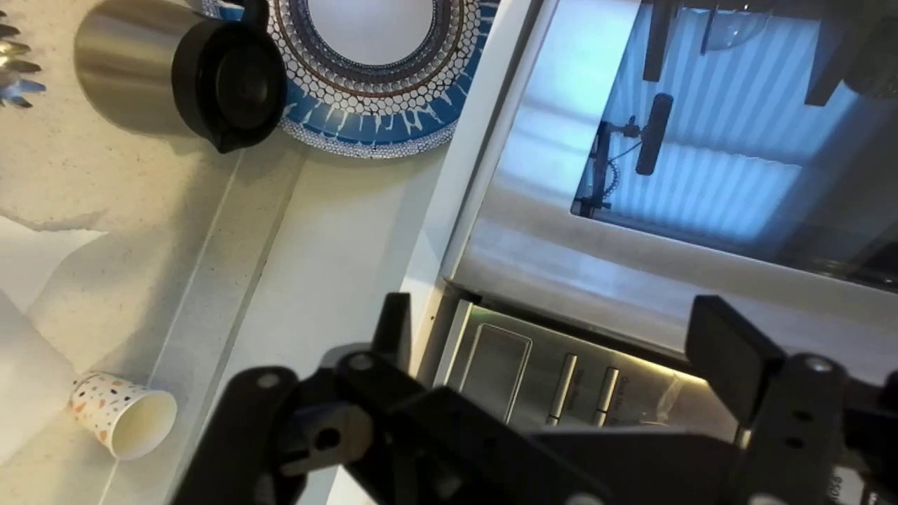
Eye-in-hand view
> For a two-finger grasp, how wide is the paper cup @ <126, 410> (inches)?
3.2 in.
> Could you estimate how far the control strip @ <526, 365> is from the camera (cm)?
27.5 cm.
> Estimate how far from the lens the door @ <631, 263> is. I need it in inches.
9.2 in.
